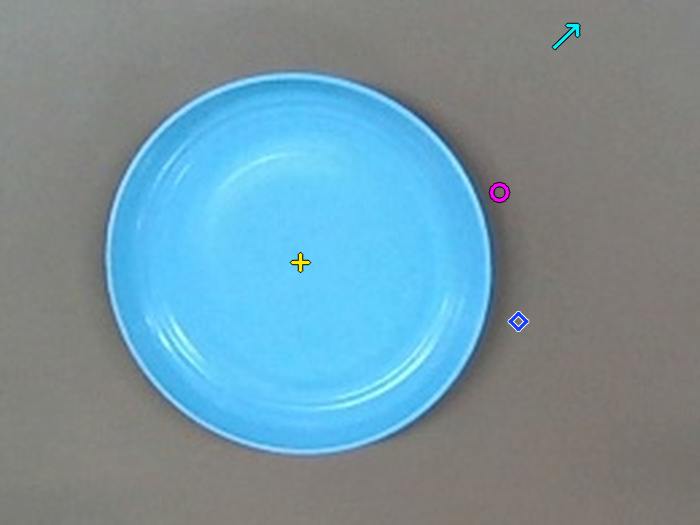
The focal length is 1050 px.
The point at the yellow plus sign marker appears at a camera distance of 562 millimeters.
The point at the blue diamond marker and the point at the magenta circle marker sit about 71 millimeters from each other.
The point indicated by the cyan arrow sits 533 millimeters from the camera.
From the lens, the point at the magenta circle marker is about 552 millimeters away.
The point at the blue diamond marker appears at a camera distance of 563 millimeters.
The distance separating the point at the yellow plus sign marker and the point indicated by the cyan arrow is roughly 189 millimeters.
